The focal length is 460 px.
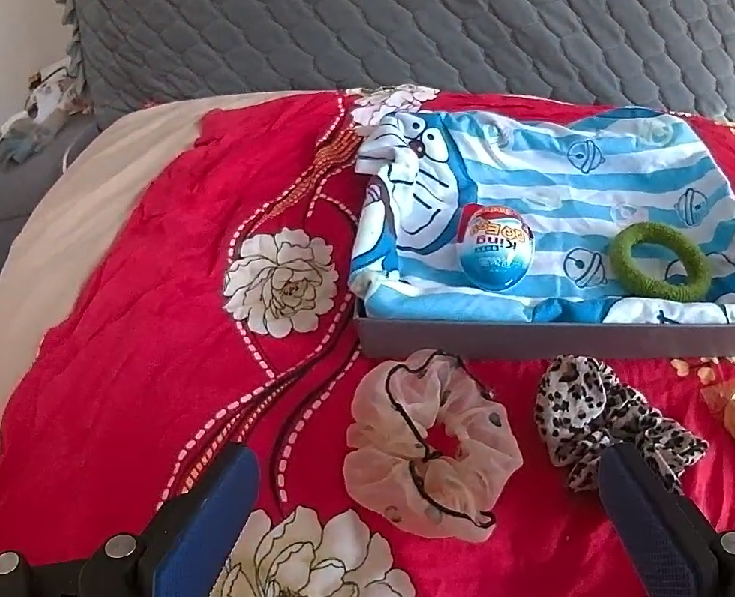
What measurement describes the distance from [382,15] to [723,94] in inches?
20.62

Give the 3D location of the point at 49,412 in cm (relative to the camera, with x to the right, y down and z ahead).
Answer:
(-22.4, 7.4, 25.9)

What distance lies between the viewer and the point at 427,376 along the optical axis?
0.238m

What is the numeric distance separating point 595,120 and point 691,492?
13.63 inches

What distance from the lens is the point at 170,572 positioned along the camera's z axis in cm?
6.7

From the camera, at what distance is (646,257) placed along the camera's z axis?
0.310 meters

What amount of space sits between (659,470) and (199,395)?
0.259 m

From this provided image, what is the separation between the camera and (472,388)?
0.791ft

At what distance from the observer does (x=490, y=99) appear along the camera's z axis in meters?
0.502

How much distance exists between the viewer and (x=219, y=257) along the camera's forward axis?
33.0cm

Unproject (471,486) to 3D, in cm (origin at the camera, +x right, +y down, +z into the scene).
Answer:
(4.5, 8.4, 19.2)

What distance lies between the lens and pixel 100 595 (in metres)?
0.057

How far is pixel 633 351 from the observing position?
25.6cm

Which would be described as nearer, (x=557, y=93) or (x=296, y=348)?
(x=296, y=348)

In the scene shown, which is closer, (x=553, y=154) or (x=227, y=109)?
(x=553, y=154)

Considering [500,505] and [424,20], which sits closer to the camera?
[500,505]

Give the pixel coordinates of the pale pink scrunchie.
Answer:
(433, 444)

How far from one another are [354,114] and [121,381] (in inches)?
13.96
